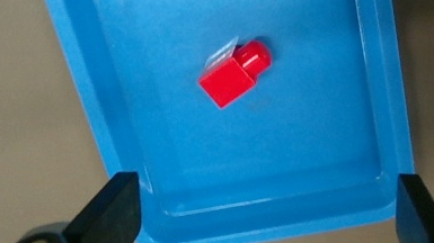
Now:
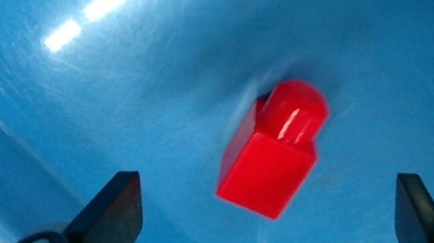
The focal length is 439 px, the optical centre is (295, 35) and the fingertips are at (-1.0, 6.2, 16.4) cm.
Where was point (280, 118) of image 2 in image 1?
[245, 57]
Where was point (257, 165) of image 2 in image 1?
[225, 74]
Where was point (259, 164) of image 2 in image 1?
[226, 74]
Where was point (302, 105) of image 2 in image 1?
[259, 54]
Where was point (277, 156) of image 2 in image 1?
[237, 73]
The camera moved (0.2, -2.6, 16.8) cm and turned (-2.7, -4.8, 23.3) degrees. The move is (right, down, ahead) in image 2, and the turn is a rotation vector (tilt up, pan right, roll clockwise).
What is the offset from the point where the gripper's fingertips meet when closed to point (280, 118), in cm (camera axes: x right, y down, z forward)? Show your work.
In image 1: (245, 57)
Lens distortion: small
Corrected for the turn = (245, 57) rotated by (2.7, 4.8, -23.3) degrees = (290, 47)
Parallax in y = 47 - 118 = -71 px
Pixels from centre = 47 - 35 = 12 px
Depth = (focal length * move down - pixels from centre * move ahead) / parallax = (439 * (-2.6) - 12 * 16.8) / (-71) = (-1141.4 - 201.6) / (-71) = -1343 / (-71) = 18.9 cm
Right of the camera = (x - centre x) * depth / focal length = (280 - 295) * 18.9 / 439 = -0.6 cm
Down from the camera = (y - centre y) * depth / focal length = (118 - 35) * 18.9 / 439 = 3.6 cm
From the fingertips = (right, down, depth) - fingertips = (-0.6, 3.6, 18.9) - (-1.0, 6.2, 16.4) = (0.4, -2.6, 2.5) cm
Between the fingers? no
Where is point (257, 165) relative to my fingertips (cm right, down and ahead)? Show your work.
In image 1: (225, 74)
Lens distortion: small
Corrected for the turn = (225, 74) rotated by (2.7, 4.8, -23.3) degrees = (278, 70)
Parallax in y = 70 - 165 = -95 px
Pixels from centre = 70 - 35 = 35 px
Depth = (focal length * move down - pixels from centre * move ahead) / parallax = (439 * (-2.6) - 35 * 16.8) / (-95) = (-1141.4 - 588) / (-95) = -1729.4 / (-95) = 18.2 cm
Right of the camera = (x - centre x) * depth / focal length = (257 - 295) * 18.2 / 439 = -1.6 cm
Down from the camera = (y - centre y) * depth / focal length = (165 - 35) * 18.2 / 439 = 5.4 cm
From the fingertips = (right, down, depth) - fingertips = (-1.6, 5.4, 18.2) - (-1.0, 6.2, 16.4) = (-0.6, -0.8, 1.8) cm
Between the fingers? no
